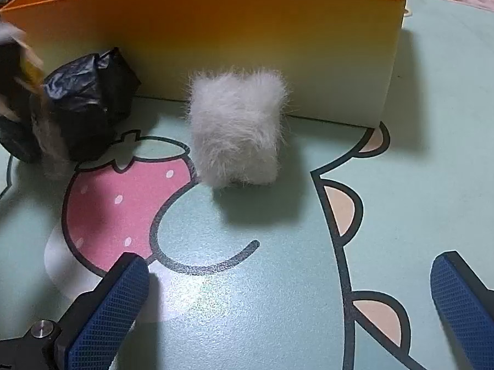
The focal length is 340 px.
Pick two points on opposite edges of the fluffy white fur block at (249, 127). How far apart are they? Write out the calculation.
Actual span ≈ 3.5 cm
Edges: (190, 133), (282, 125)
Span in the image = √((282 − 190)² + (133 − 125)²) = 92 px
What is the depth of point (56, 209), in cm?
14.0
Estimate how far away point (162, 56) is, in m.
0.158
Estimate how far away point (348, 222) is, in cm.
13.4
